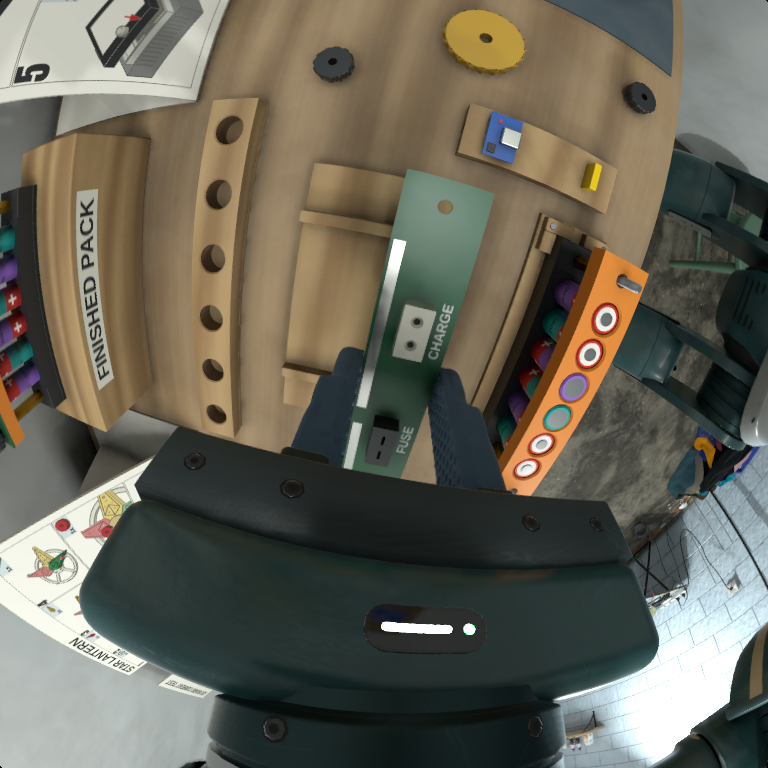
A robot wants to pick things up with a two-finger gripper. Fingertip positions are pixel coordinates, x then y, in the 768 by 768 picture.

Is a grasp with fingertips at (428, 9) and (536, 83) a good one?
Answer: Yes

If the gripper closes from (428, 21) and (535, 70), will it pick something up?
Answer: Yes

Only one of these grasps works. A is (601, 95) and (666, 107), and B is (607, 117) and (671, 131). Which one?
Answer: A

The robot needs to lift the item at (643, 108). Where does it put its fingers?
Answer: [[620, 72], [649, 126]]

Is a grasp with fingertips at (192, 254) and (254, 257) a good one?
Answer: Yes

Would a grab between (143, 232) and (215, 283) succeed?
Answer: No

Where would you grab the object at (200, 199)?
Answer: [[189, 280], [254, 290]]

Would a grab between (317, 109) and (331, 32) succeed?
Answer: Yes

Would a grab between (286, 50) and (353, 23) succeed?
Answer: No

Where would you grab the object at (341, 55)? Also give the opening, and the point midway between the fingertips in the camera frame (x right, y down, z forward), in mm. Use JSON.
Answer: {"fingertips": [[302, 83], [370, 55]], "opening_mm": 48, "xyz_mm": [-30, -202, 138]}

